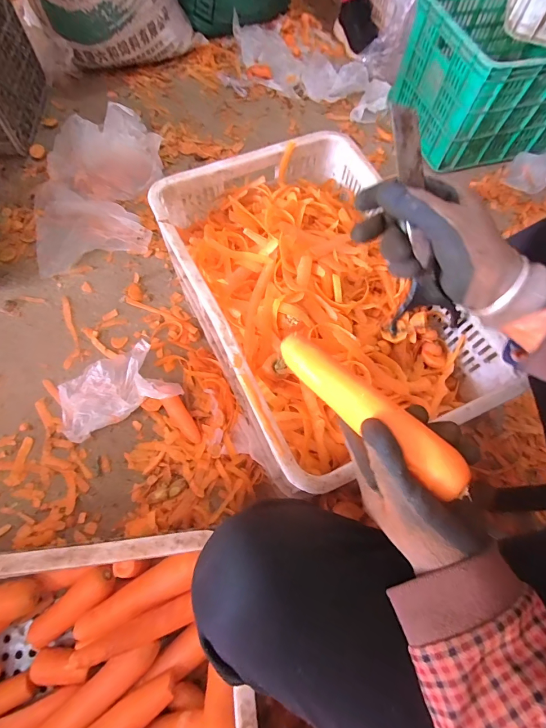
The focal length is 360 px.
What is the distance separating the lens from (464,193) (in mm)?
293

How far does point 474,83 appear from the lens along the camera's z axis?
792 millimetres

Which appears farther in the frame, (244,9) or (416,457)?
(244,9)

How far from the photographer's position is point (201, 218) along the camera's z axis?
64.1 centimetres

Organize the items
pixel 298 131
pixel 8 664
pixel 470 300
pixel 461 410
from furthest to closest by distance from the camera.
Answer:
pixel 298 131
pixel 8 664
pixel 461 410
pixel 470 300

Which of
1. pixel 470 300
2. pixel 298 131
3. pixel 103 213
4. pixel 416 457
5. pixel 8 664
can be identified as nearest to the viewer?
pixel 416 457

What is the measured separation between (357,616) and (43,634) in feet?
1.662

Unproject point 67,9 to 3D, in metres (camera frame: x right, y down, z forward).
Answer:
(-0.527, -0.909, 0.924)

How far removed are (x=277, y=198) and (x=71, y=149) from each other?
2.024 ft

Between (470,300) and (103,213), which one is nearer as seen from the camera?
(470,300)

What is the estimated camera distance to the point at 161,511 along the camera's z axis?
2.041 ft

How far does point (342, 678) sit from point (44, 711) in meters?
0.506

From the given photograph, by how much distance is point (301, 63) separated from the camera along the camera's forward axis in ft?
3.667

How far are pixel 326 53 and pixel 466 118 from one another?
588mm

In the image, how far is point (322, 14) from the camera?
50.24 inches

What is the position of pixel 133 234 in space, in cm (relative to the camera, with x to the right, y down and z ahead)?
(-32.9, -30.5, 85.3)

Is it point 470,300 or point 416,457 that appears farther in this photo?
point 470,300

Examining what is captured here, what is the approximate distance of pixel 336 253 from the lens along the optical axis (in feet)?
1.852

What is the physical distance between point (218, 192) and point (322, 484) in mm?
503

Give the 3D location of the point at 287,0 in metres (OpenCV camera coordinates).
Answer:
(0.053, -1.288, 1.277)

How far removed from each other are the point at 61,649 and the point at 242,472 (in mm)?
347

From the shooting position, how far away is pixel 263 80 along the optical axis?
1.090 metres

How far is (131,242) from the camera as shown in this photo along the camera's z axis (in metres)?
0.850
